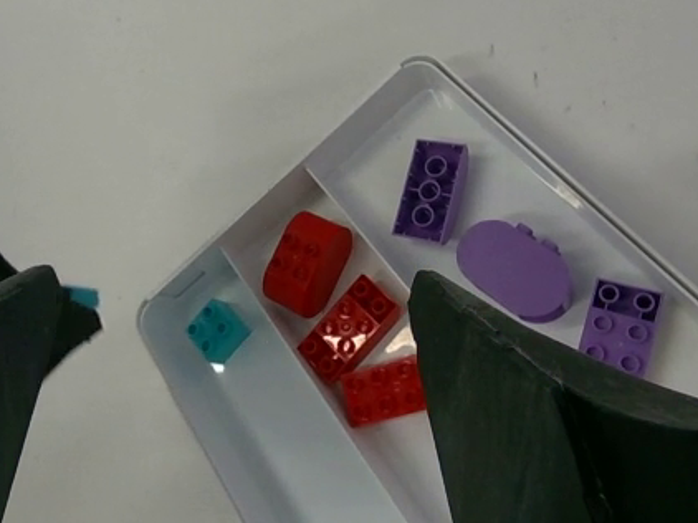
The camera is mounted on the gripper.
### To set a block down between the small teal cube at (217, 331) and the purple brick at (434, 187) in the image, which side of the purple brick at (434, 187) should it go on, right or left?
Left

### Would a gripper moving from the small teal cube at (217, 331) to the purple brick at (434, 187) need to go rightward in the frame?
Yes

